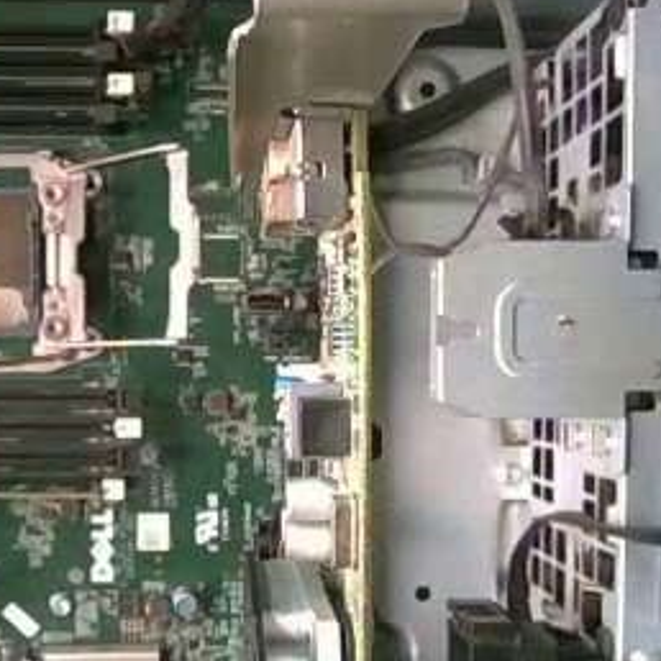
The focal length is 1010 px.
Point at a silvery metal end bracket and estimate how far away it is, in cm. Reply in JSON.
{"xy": [549, 329], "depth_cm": 28.0}
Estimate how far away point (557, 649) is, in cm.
29.7
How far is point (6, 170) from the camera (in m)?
0.353
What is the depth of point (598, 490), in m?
0.304
